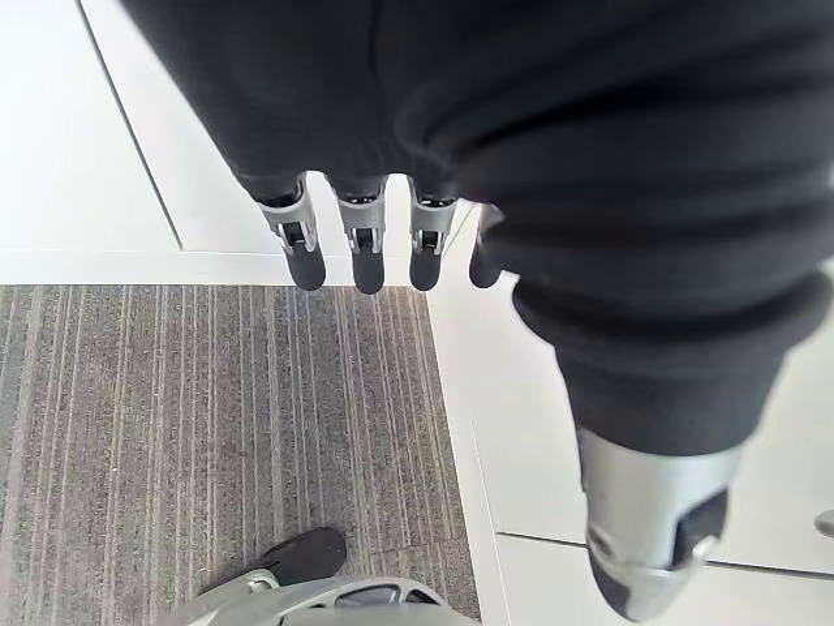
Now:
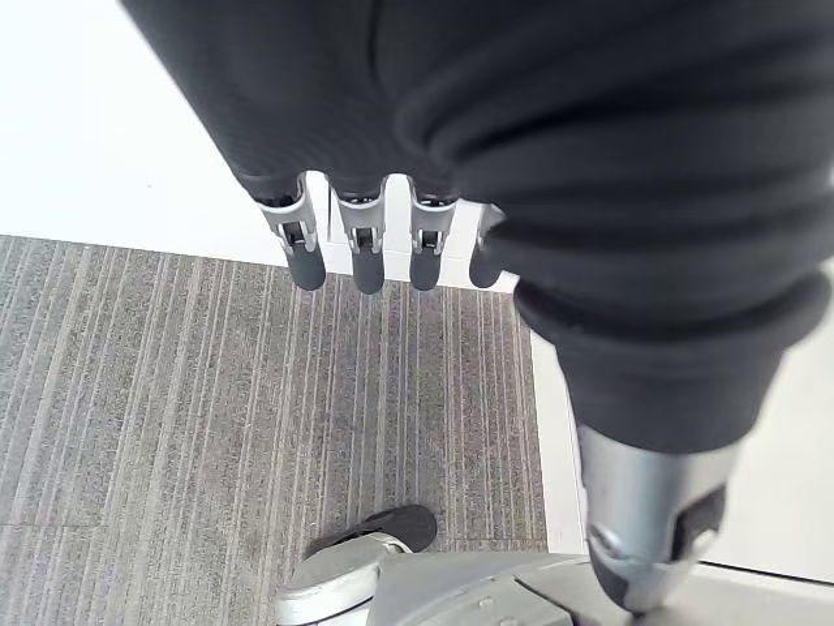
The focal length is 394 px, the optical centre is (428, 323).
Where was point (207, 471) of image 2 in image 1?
[69, 530]
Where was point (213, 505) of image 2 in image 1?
[79, 568]
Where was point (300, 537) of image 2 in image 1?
[189, 587]
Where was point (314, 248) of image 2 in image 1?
on the gripper
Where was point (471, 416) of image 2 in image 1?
[376, 420]
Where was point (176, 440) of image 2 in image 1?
[27, 499]
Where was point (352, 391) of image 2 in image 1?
[238, 414]
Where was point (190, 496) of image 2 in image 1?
[51, 561]
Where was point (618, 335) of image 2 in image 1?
on the gripper
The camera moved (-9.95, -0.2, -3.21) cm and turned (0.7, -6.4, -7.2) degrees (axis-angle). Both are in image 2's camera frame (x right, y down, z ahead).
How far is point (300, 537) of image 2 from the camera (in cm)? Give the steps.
Same point in image 1: (189, 587)
Lens distortion: small
Without the rotation = (189, 587) rotated by (-0.7, 6.4, 7.2) degrees = (215, 550)
Disparity in x = 215 − 300 = -85 px
Pixels from centre = 215 − 428 = -213 px
Depth = (focal length × move right − pixels from centre × move ahead) / disparity = (394 × (-9.95) − (-213) × (-3.21)) / (-85) = (-3920.3 − 683.73) / (-85) = -4604.03 / (-85) = 54.2 cm
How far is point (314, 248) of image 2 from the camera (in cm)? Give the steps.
Same point in image 1: it moves with the camera, so can't triangulate
Estimated depth ≈ 15.8 cm
